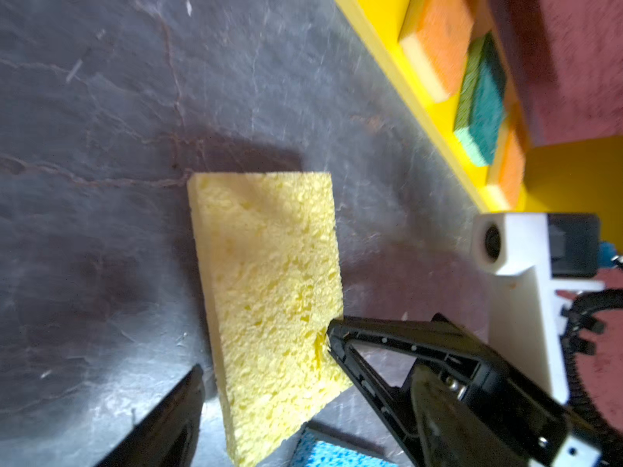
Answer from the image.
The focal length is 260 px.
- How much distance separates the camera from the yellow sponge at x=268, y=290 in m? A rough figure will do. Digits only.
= 0.12
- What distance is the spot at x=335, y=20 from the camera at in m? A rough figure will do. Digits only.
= 0.18
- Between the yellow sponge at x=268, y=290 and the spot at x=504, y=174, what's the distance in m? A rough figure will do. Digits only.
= 0.35
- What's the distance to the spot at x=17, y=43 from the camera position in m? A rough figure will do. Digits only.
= 0.09
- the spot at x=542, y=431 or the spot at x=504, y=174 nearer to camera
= spot at x=542, y=431
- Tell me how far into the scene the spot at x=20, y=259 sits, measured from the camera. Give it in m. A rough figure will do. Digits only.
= 0.09
